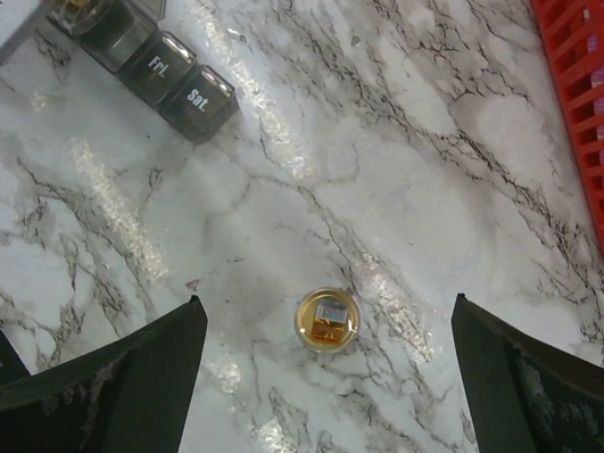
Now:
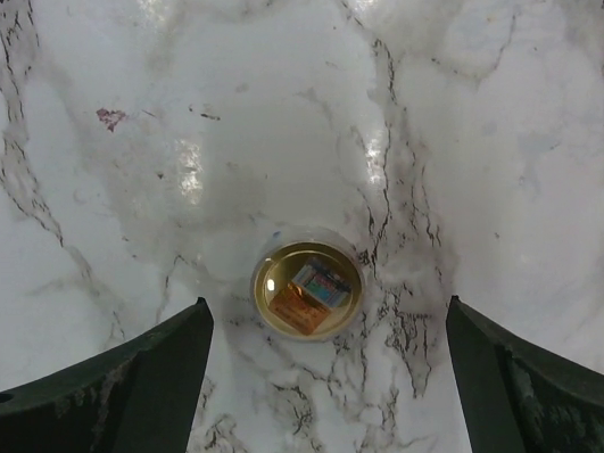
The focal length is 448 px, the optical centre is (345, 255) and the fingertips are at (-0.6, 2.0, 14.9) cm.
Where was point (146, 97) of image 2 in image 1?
[205, 267]
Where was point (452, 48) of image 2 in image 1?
[333, 172]
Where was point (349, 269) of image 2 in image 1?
[342, 296]
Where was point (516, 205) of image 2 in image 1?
[411, 223]
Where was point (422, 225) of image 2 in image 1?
[369, 258]
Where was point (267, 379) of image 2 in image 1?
[335, 393]
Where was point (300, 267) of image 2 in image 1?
[316, 308]
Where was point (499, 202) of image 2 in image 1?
[401, 226]
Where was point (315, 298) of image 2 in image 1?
[332, 321]
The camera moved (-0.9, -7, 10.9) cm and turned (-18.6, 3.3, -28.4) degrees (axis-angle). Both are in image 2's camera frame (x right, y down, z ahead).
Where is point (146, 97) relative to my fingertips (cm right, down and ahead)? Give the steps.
Same point in image 1: (205, 267)
Lens distortion: small
Corrected for the turn = (205, 267) rotated by (18.6, -3.3, 28.4) degrees = (216, 39)
Disparity in x = 216 - 146 = 70 px
Pixels from centre = 216 - 345 = -129 px
Depth = (focal length * move right - pixels from centre * move ahead) / disparity = (448 * (-0.9) - (-129) * 10.9) / 70 = (-403.2 - (-1406.1)) / 70 = 1002.9 / 70 = 14.3 cm
Right of the camera = (x - centre x) * depth / focal length = (146 - 345) * 14.3 / 448 = -6.4 cm
Down from the camera = (y - centre y) * depth / focal length = (97 - 255) * 14.3 / 448 = -5.0 cm
From the fingertips = (right, down, depth) - fingertips = (-6.4, -5.0, 14.3) - (-0.6, 2.0, 14.9) = (-5.8, -7.0, -0.6) cm
Between the fingers? no
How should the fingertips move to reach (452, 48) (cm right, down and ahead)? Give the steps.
Same point in image 1: (333, 172)
Lens distortion: small
Corrected for the turn = (333, 172) rotated by (18.6, -3.3, 28.4) degrees = (390, 10)
Disparity in x = 390 - 452 = -62 px
Pixels from centre = 390 - 345 = 45 px
Depth = (focal length * move right - pixels from centre * move ahead) / disparity = (448 * (-0.9) - 45 * 10.9) / (-62) = (-403.2 - 490.5) / (-62) = -893.7 / (-62) = 14.4 cm
Right of the camera = (x - centre x) * depth / focal length = (452 - 345) * 14.4 / 448 = 3.4 cm
Down from the camera = (y - centre y) * depth / focal length = (48 - 255) * 14.4 / 448 = -6.7 cm
From the fingertips = (right, down, depth) - fingertips = (3.4, -6.7, 14.4) - (-0.6, 2.0, 14.9) = (4.0, -8.7, -0.5) cm
Between the fingers? no
